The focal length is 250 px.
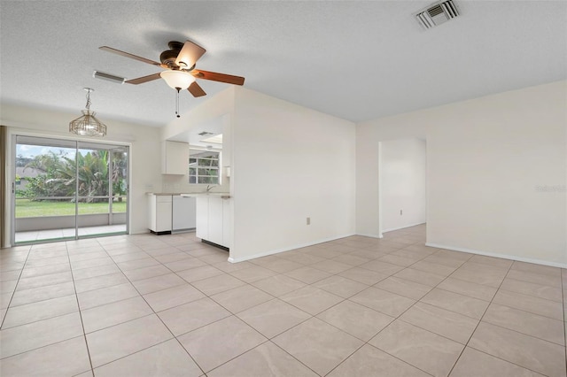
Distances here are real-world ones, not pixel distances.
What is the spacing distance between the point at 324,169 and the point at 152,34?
3.61 m

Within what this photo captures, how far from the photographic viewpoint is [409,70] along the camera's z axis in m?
3.18

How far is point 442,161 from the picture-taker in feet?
14.8

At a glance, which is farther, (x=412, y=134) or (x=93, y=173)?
(x=93, y=173)

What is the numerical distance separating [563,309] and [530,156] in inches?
95.9

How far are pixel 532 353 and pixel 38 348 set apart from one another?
131 inches

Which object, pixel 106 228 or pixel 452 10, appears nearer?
pixel 452 10

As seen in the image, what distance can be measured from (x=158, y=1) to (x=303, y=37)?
1.28m

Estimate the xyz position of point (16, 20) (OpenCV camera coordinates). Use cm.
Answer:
(-236, -148, 221)

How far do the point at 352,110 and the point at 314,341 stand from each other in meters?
4.21

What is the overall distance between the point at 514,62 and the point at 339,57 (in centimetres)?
210

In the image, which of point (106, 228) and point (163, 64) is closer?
point (163, 64)

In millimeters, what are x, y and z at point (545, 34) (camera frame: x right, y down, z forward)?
(2519, -1488, 2402)

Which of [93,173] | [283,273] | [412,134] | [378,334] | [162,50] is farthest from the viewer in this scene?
[93,173]

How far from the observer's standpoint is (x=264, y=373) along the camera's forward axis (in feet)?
4.85

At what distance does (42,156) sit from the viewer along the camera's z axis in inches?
205

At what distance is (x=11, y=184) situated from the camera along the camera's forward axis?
181 inches

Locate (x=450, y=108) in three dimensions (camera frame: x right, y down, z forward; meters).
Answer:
(2.96, -1.42, 4.43)

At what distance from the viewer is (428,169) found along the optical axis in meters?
4.69

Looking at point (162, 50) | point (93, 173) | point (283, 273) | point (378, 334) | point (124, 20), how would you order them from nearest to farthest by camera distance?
1. point (378, 334)
2. point (124, 20)
3. point (162, 50)
4. point (283, 273)
5. point (93, 173)

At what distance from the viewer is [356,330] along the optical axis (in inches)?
76.0

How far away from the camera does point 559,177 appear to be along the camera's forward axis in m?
3.53

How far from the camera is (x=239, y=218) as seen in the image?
374 centimetres
